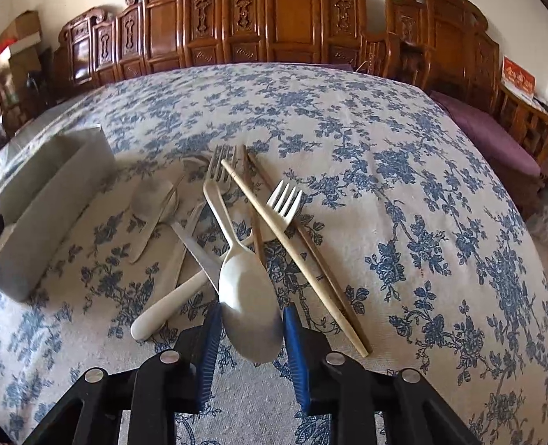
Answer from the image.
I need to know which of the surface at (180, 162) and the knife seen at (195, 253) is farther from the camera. surface at (180, 162)
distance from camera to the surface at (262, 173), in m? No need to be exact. 0.23
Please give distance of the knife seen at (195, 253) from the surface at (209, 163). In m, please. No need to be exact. 0.12
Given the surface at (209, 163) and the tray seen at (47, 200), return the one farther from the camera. surface at (209, 163)
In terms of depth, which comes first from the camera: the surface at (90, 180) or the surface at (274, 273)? surface at (274, 273)
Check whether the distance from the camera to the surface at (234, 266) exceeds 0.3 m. no
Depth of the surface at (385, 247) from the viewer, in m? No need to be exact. 0.18
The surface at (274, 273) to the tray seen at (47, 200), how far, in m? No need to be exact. 0.21
